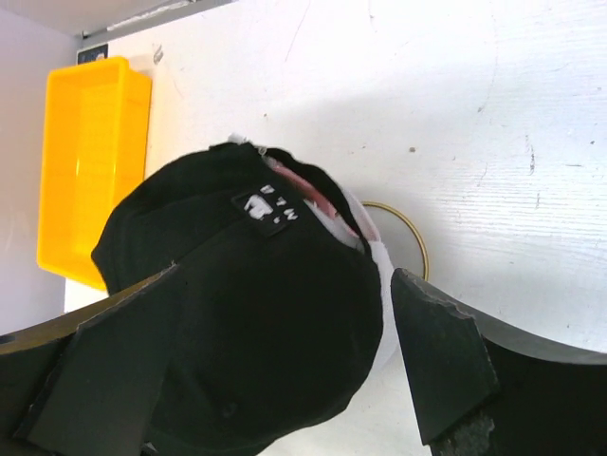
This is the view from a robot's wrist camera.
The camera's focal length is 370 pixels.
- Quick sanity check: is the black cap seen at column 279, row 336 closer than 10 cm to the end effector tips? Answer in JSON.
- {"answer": true}
